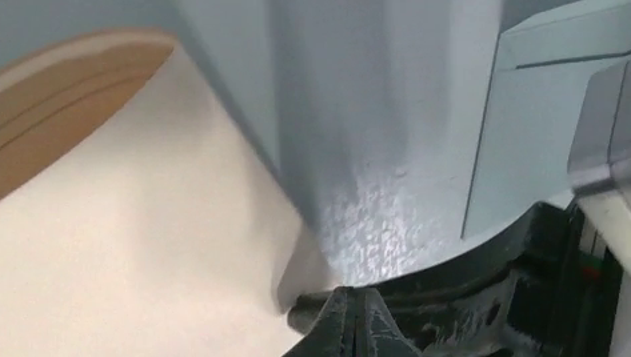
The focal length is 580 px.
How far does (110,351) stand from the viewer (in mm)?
203

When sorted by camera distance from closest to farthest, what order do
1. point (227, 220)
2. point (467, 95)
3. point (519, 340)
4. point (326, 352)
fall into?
1. point (326, 352)
2. point (519, 340)
3. point (227, 220)
4. point (467, 95)

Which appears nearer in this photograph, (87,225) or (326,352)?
(326,352)

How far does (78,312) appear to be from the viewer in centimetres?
18.8

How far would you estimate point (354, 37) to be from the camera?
0.201m

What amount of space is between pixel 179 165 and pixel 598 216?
0.405 ft

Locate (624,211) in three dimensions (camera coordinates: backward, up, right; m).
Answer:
(-0.110, -0.006, 0.062)

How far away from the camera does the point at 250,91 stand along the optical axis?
0.613ft

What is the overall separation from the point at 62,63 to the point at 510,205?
0.795 feet

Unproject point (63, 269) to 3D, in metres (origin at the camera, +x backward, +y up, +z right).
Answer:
(-0.178, -0.028, -0.076)

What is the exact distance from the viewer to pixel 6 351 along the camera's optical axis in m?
0.180

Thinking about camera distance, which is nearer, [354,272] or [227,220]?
[227,220]

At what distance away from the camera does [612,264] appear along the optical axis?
0.157m

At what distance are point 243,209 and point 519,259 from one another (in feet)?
0.318

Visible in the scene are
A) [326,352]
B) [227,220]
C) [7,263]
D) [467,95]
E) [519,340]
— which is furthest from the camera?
[467,95]

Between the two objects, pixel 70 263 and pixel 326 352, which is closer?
pixel 326 352

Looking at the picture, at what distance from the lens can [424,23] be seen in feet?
0.709

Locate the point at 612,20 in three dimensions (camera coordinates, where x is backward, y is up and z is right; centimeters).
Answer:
(-28.9, 8.1, 15.2)

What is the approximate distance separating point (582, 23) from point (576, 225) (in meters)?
0.149

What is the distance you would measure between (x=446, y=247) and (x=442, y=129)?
75 millimetres

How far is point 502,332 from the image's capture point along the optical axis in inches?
5.75

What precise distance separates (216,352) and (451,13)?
0.537 ft

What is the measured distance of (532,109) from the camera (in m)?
0.283
